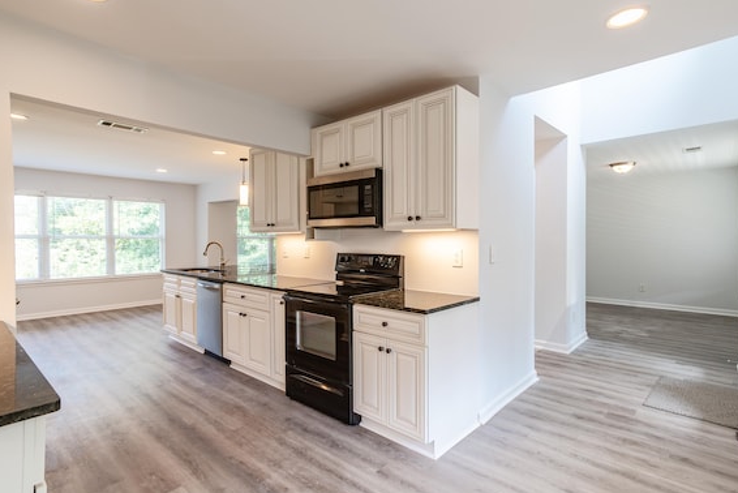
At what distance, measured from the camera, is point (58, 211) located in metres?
6.52

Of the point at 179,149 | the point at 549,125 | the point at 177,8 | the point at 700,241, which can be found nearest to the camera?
the point at 177,8

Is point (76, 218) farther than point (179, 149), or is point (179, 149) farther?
point (76, 218)

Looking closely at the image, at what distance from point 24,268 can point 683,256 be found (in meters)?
11.2

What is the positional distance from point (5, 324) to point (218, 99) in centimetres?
186

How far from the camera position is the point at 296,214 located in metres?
3.65

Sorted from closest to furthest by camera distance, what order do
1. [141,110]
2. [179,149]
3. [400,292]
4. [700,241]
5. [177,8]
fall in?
[177,8]
[141,110]
[400,292]
[179,149]
[700,241]

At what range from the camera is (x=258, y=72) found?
8.61 ft

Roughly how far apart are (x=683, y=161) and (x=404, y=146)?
5.33 m

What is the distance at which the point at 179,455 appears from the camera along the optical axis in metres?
2.29

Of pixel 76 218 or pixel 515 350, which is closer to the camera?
pixel 515 350

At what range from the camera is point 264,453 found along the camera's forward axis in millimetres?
2310

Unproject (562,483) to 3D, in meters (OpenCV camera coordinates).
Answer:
(1.05, 1.28, 2.01)

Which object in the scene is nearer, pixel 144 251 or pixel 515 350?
pixel 515 350

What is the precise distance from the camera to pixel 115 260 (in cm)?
719

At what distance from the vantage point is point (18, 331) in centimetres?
531

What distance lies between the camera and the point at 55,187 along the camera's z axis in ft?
21.2

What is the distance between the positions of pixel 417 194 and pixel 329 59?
1.05 metres

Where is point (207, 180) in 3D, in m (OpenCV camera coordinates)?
(-3.20, -1.30, 7.58)

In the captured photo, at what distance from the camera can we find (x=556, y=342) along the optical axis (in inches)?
173

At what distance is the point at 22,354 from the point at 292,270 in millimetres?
2802

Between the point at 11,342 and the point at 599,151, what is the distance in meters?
5.98

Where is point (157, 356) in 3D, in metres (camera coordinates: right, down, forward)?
(-2.38, 1.24, 4.22)
